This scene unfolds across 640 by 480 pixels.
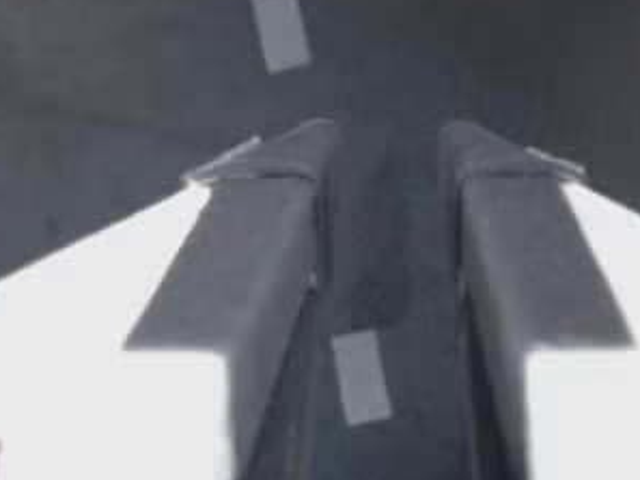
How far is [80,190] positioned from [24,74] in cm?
3.1

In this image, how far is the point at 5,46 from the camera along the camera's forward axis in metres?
0.316

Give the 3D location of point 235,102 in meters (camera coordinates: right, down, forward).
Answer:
(-0.019, -0.031, 0.309)

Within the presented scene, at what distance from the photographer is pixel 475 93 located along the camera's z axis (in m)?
0.304

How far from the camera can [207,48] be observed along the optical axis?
0.311 m

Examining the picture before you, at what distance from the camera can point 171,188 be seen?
0.307 meters

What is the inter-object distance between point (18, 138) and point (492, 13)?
11.0 cm

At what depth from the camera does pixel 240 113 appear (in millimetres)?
308

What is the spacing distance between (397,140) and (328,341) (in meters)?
0.047

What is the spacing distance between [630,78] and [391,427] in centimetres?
9.3

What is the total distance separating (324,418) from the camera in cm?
29.5

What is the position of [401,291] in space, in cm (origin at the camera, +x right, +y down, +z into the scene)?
(1.8, 1.1, 29.8)

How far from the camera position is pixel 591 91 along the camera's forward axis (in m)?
0.302

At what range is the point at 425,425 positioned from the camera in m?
0.293

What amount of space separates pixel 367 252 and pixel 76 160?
69 millimetres

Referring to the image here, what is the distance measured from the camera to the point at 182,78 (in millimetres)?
311

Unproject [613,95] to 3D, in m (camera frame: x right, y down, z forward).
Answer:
(0.065, -0.032, 0.302)
